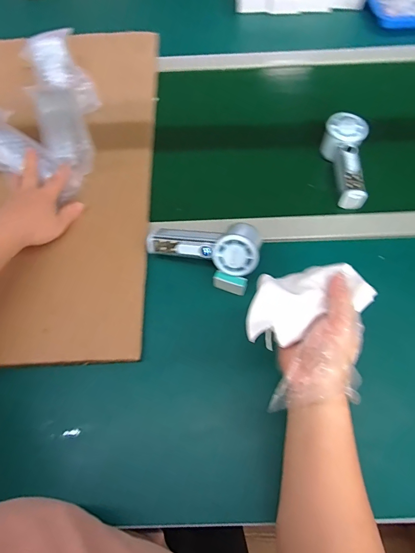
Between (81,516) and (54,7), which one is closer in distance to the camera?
(81,516)

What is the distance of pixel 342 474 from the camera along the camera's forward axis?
331mm

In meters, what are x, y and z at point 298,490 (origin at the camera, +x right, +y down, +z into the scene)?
(0.087, 0.205, 0.345)

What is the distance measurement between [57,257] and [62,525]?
336mm

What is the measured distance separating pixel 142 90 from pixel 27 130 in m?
0.232

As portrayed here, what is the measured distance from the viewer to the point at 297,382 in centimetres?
34.8

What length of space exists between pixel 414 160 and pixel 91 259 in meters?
0.649

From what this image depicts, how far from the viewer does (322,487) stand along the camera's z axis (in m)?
0.335

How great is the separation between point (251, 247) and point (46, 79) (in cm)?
51.5

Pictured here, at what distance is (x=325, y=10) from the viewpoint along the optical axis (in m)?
0.832

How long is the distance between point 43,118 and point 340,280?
0.558 meters

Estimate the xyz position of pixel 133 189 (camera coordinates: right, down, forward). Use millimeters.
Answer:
(-120, -140, 582)

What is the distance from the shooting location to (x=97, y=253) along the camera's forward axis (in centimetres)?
53.0

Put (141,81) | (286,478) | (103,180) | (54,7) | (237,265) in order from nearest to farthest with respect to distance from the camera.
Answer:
(286,478) → (237,265) → (103,180) → (141,81) → (54,7)

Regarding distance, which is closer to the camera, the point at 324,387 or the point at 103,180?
the point at 324,387

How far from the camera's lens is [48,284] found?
49.7 cm

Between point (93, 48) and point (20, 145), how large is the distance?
0.317 metres

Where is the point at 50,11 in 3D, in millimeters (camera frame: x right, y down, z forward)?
(-396, -670, 911)

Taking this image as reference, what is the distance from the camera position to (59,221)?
53.0cm

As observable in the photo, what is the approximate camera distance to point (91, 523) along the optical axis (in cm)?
31.1

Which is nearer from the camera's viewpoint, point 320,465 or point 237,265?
point 320,465

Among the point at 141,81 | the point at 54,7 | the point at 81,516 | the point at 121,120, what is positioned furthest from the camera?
the point at 54,7

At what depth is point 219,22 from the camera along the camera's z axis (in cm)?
86.3
